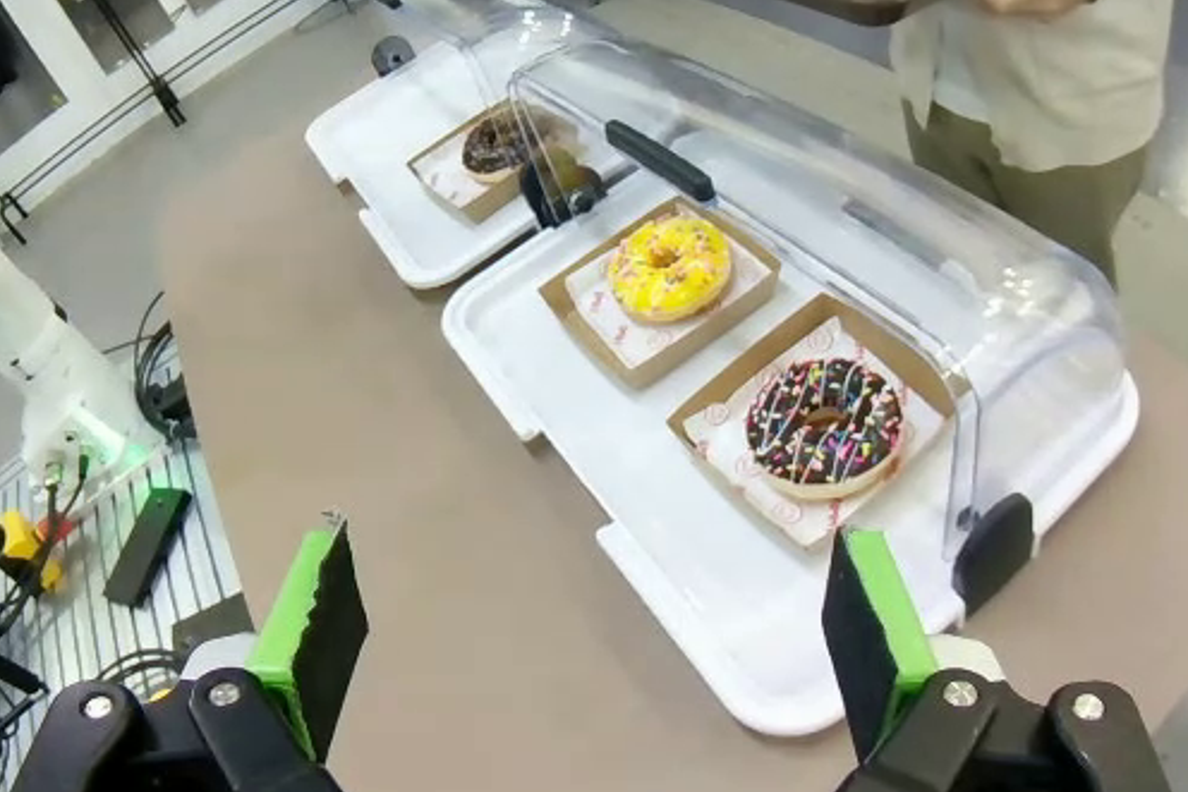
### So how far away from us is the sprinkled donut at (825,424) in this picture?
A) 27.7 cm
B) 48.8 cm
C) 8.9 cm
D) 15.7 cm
B

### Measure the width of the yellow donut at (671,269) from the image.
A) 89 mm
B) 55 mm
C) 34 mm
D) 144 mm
A

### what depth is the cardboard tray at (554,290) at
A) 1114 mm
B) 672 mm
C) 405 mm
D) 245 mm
B

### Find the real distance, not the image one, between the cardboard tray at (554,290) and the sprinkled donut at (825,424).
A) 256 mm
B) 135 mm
A

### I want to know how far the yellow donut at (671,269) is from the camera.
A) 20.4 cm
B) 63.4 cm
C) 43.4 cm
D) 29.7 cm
B

